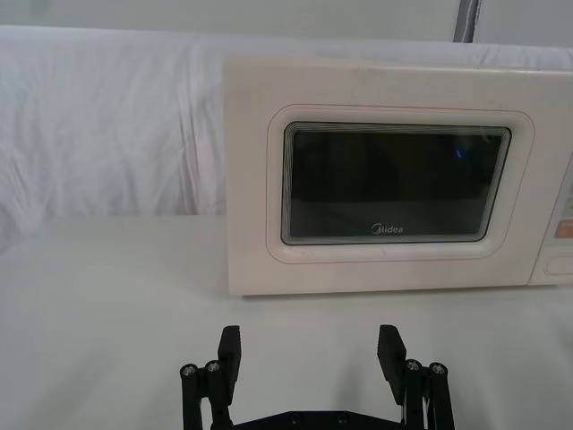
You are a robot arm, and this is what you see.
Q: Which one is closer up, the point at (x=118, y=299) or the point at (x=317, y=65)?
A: The point at (x=317, y=65).
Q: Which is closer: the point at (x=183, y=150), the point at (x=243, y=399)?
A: The point at (x=243, y=399).
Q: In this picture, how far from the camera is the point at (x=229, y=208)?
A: 33.4 centimeters.
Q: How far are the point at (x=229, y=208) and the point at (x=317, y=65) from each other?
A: 14.7 centimeters.
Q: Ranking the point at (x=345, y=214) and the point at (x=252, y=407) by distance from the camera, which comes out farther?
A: The point at (x=345, y=214).
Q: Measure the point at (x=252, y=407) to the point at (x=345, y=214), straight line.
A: 19.2 centimeters.
